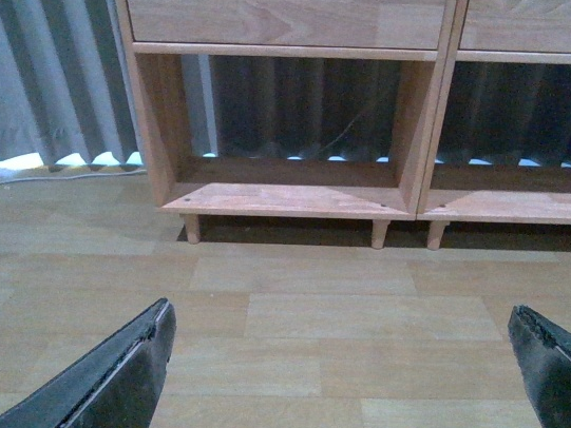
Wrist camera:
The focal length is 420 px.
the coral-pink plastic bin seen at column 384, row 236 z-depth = not in view
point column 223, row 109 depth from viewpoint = 1.242 m
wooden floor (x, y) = column 284, row 276
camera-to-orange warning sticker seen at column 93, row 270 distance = not in the image
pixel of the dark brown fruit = not in the image
